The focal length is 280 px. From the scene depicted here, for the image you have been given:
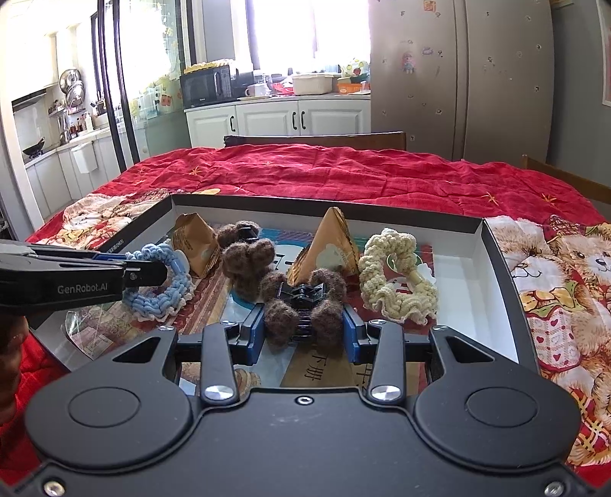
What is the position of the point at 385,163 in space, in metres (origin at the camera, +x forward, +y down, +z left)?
(0.431, -0.125, -0.131)

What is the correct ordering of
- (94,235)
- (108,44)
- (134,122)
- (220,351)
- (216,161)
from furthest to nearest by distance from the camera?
(134,122) → (108,44) → (216,161) → (94,235) → (220,351)

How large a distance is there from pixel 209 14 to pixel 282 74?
909 millimetres

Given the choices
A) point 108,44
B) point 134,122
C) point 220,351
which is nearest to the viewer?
point 220,351

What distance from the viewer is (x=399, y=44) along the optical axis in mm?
961

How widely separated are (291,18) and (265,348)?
2.310m

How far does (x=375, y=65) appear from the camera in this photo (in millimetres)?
1053

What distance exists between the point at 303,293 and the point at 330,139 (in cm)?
58.4

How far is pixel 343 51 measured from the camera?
5.560 ft

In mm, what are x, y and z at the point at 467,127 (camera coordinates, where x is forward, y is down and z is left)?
(1049, -509, -730)

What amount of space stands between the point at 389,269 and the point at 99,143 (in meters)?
2.876

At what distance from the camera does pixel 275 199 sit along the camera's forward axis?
10.27 inches

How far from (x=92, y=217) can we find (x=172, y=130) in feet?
6.272

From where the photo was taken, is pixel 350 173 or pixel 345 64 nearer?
pixel 350 173

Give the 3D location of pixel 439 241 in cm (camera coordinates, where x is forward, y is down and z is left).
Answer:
(22.4, 0.0, -11.6)

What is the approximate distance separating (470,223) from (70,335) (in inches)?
13.20

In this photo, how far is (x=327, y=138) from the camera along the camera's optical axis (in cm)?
65.7

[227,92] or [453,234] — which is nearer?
[453,234]

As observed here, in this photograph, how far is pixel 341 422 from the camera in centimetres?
4.8

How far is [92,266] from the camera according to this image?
0.120 metres

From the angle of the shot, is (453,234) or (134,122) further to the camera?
(134,122)

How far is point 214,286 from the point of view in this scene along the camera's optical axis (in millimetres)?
212

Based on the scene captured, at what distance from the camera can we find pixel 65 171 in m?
2.469
